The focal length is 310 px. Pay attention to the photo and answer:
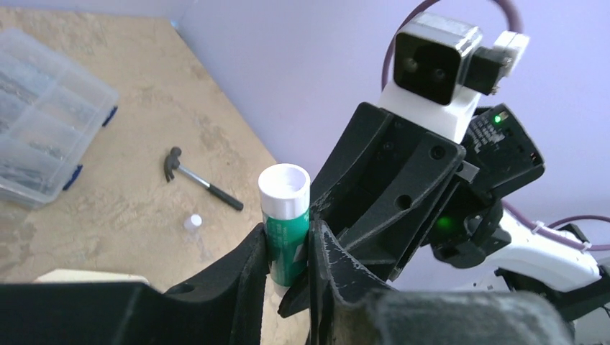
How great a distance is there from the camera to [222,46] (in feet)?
2.497

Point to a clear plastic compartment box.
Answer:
(43, 136)

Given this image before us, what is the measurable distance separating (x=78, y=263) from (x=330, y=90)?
1.870 ft

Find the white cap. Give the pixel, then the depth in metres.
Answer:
(192, 222), 0.478 metres

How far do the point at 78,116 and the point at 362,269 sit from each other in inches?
17.69

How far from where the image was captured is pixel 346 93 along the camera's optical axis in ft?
2.337

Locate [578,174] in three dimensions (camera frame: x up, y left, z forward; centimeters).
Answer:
(0.2, -55.9, 63.5)

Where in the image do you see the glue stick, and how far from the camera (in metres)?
[285, 215], 0.119 metres

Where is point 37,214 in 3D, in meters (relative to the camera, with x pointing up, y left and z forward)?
(-0.044, 0.305, 0.342)

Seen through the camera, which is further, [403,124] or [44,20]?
[44,20]

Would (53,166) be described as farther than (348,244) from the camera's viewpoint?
Yes

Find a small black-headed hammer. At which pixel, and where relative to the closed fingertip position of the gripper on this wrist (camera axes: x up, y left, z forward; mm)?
(196,179), offset (17, 191, 392)

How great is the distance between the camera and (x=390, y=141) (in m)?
0.186

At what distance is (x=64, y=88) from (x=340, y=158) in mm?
414

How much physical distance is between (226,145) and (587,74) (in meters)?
0.711

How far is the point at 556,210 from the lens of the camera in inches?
26.45

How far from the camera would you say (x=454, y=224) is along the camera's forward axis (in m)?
0.278

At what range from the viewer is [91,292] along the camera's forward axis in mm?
33

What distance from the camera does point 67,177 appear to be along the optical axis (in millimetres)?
344

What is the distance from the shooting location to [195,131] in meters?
0.611

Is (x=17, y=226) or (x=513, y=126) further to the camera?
(x=17, y=226)
